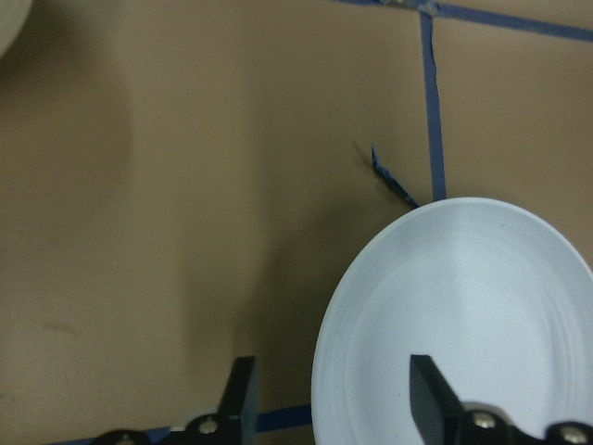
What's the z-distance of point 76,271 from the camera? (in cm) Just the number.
22.9
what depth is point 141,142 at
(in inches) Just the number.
9.6
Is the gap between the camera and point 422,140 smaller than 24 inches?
yes
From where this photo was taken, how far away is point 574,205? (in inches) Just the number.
12.9
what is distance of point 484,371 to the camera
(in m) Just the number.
0.287
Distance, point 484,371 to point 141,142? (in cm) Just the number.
26.2
